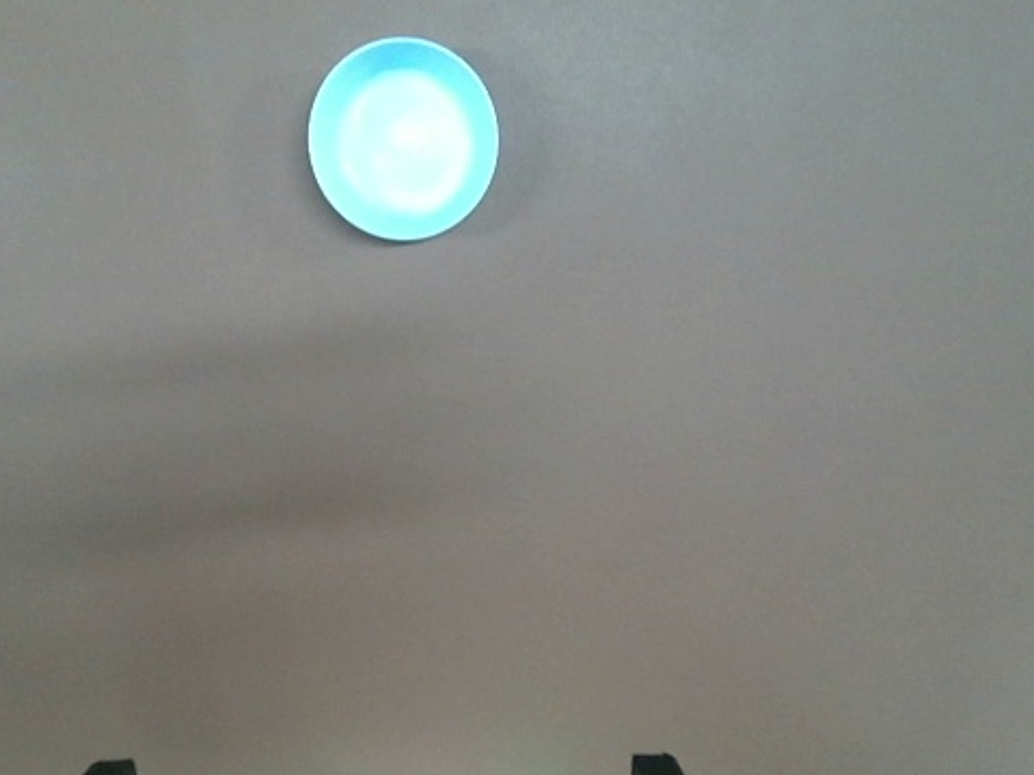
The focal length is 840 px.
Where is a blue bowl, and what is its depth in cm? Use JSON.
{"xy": [404, 137], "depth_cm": 55.5}
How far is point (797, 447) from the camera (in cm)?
63.2
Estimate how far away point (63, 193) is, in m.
0.564
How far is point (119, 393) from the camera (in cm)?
60.9
